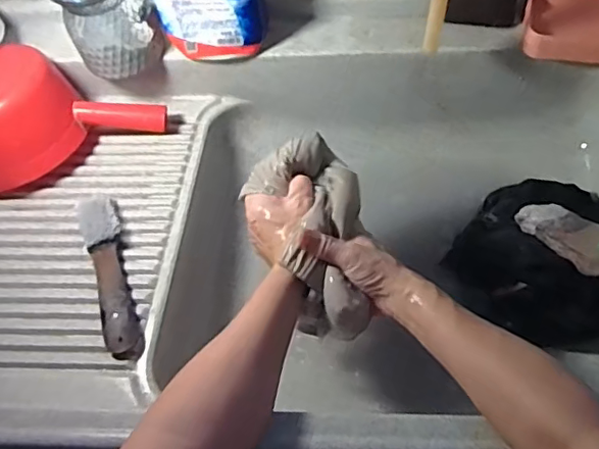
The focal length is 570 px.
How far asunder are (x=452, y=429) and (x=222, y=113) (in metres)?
0.516

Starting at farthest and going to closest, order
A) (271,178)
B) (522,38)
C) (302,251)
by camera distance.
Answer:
(522,38) → (271,178) → (302,251)

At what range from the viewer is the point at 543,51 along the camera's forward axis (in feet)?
2.200

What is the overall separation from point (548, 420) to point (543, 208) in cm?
33.8

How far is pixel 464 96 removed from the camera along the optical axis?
0.760 m

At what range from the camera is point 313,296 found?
0.561 m

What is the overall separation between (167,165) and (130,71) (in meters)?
0.128

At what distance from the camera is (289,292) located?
0.546 metres

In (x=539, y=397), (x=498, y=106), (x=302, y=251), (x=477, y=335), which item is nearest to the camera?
(x=539, y=397)

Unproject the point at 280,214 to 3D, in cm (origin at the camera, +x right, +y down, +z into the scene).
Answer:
(-1.9, -1.1, 58.7)

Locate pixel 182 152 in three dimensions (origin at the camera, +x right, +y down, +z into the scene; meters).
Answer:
(-0.152, -0.095, 0.756)

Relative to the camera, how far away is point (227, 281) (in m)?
0.787

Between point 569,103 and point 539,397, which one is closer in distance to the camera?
point 539,397

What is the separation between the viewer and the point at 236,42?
2.345 ft

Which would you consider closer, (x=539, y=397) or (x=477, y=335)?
(x=539, y=397)

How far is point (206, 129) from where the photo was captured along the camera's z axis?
0.781m

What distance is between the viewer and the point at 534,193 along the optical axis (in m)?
0.722

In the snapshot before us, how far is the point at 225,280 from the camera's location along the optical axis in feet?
2.585

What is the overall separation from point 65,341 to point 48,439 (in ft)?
0.365

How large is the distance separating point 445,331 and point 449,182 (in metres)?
0.367

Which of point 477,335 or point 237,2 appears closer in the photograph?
point 477,335

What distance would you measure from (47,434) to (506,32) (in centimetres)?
67.6

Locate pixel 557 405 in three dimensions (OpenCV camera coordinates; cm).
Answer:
(19.1, 13.3, 41.4)
